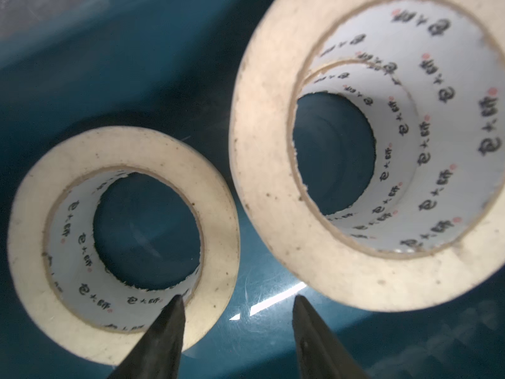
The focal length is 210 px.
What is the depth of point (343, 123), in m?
0.14
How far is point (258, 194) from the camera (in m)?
0.07
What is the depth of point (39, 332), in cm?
11.8
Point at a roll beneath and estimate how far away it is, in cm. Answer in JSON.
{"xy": [91, 312], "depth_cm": 11.4}
